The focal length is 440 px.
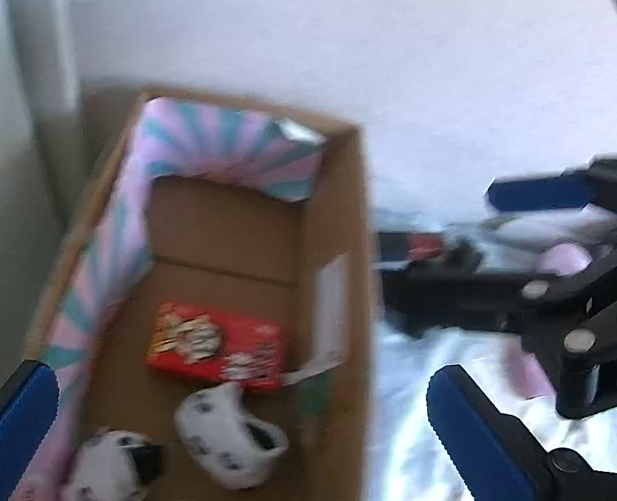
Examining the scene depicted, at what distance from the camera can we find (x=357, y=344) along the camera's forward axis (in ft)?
0.84

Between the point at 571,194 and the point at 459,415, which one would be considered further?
the point at 571,194

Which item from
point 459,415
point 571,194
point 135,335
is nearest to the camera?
point 459,415

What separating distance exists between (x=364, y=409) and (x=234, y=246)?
7.51 inches

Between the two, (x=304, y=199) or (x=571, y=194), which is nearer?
(x=571, y=194)

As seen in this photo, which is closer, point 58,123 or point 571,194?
point 571,194

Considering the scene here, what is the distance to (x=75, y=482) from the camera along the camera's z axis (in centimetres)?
21.3

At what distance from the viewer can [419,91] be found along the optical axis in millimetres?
320

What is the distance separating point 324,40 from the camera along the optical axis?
11.23 inches

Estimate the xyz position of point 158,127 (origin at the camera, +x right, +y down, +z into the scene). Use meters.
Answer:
(-0.119, -0.101, 0.332)

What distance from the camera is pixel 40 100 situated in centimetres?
27.9

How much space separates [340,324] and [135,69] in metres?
0.24

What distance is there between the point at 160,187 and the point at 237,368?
0.18m

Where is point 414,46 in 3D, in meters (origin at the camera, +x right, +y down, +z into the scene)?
(0.081, -0.146, 0.288)

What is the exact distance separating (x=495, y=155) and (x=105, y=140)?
0.35m

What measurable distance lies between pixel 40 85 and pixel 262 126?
180 millimetres

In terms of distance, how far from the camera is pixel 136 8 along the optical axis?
0.829 ft

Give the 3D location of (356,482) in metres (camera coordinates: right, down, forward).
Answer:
(0.029, 0.121, 0.208)

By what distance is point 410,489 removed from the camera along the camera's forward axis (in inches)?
11.93

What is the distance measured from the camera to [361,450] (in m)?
0.22

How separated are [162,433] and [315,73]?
0.919 ft

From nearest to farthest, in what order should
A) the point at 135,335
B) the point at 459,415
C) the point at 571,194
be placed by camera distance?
1. the point at 459,415
2. the point at 571,194
3. the point at 135,335

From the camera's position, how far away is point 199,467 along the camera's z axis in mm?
264
